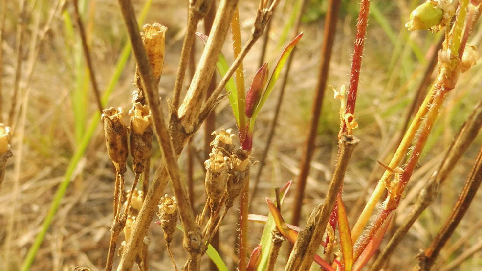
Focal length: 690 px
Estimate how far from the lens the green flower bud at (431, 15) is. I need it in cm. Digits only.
12.2

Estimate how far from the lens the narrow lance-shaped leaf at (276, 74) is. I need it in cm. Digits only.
13.4

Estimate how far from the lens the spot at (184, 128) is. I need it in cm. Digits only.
12.3

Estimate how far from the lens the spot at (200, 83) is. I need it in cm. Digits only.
11.9

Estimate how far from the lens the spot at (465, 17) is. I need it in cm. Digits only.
11.7

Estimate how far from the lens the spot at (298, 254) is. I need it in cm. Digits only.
13.1

